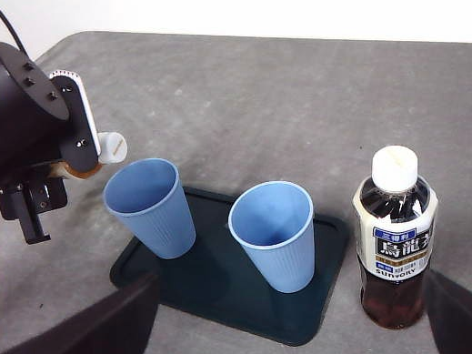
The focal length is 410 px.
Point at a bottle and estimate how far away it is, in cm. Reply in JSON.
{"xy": [394, 201], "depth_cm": 28.9}
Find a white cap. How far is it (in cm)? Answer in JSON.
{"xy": [396, 160], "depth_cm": 27.9}
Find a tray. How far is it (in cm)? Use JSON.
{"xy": [214, 283], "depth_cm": 47.0}
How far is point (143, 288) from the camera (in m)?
0.11
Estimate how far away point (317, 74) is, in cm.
72.2
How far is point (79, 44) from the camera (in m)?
0.94
